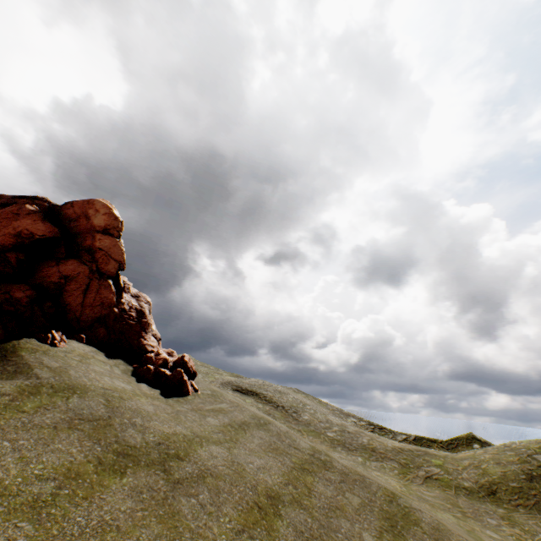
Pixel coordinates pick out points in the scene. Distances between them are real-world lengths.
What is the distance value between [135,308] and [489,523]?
2577 centimetres

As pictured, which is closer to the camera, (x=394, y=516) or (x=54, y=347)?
(x=394, y=516)

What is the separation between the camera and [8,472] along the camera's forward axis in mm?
5348

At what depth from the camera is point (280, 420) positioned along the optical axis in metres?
29.0

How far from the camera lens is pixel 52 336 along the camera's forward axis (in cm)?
1160

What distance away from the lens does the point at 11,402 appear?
719cm

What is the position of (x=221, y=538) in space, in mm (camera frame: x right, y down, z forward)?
(-1091, 6023, 6070)

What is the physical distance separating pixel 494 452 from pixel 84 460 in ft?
111

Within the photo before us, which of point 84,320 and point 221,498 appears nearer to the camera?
point 221,498

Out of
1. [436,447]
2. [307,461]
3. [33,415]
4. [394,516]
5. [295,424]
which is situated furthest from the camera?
[436,447]

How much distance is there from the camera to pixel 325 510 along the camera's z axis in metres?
8.45

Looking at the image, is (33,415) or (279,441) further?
(279,441)

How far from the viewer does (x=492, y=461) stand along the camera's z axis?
77.0 ft

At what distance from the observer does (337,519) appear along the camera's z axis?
325 inches

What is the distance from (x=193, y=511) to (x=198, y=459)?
191cm

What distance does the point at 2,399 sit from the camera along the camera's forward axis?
23.5 ft

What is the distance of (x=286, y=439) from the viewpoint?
12.2m

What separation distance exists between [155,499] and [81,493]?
1.60 m

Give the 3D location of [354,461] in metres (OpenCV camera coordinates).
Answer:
(7.02, 15.97, 22.56)

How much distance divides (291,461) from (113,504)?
22.5ft

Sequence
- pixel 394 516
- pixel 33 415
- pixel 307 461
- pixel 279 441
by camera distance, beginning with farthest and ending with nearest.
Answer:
pixel 279 441
pixel 307 461
pixel 394 516
pixel 33 415

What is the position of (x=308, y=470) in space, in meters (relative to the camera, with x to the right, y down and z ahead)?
(1.48, 7.68, 10.39)

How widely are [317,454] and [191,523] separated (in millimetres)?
7222
